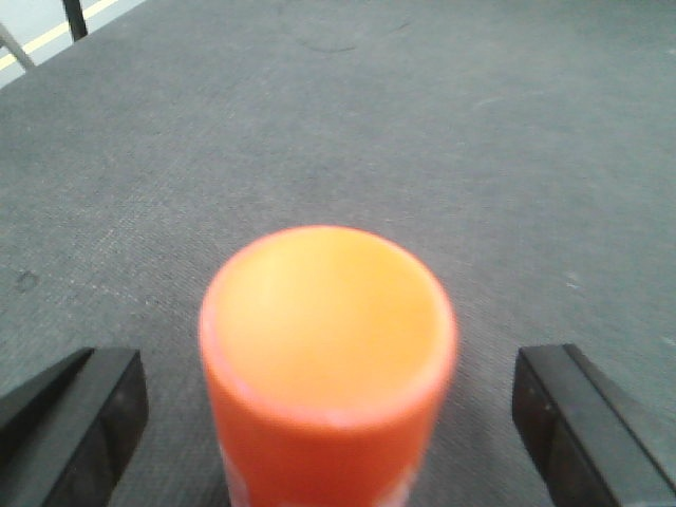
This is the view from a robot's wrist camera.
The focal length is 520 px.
Estimate how far from the lens the spot at pixel (232, 62) is. (in millimeters) Answer: 303
Estimate how far from the lens the spot at pixel (655, 305) is. (in millimeters) Answer: 197
Estimate how far from the lens the spot at pixel (342, 258) is. (in millimeters) Answer: 93
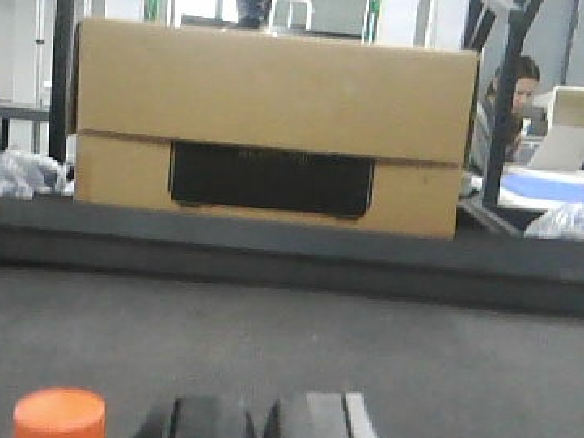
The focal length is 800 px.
Estimate how far from the lens the spot at pixel (138, 278) is. (in millimeters) Answer: 924
Estimate how far from the lens the spot at pixel (238, 427) is. (in millimeters) Answer: 100
Estimate how far from the lens the spot at pixel (366, 338) is. (in millimeters) Answer: 803
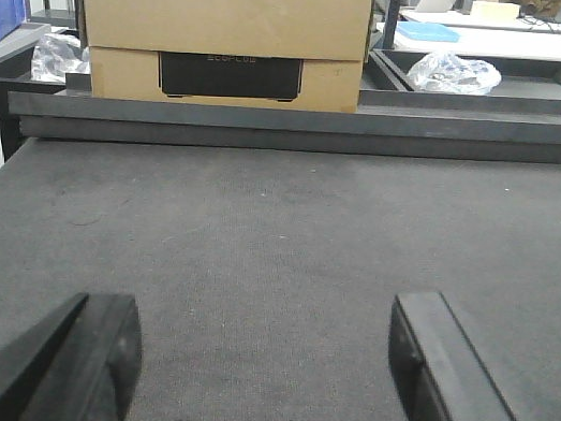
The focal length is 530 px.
Estimate how far from the lens the spot at pixel (447, 256) is. (in millimeters) Answer: 694
Estimate how far from the lens the spot at pixel (321, 51) is. (in millimeters) Answer: 881
Estimate how far from the lens the spot at pixel (310, 330) is. (in millimeters) Answer: 550
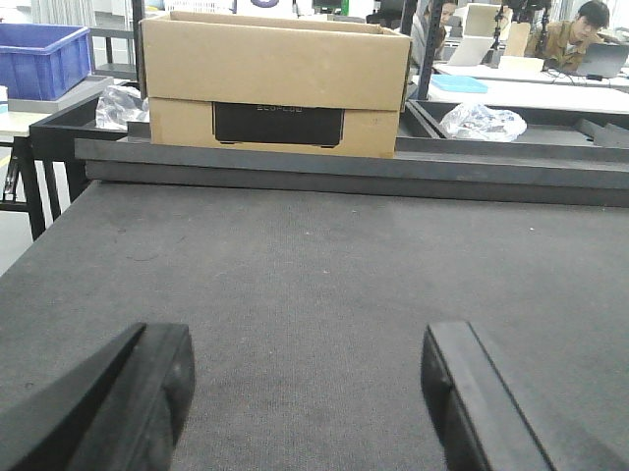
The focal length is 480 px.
Estimate how far from the lens the spot at pixel (454, 263) is. (in millimeters) Answer: 737
Estimate how far from the lens the spot at pixel (231, 442) is. (in millimeters) Answer: 431
Estimate how far from the lens the spot at pixel (18, 320) is. (in millimeters) Answer: 561
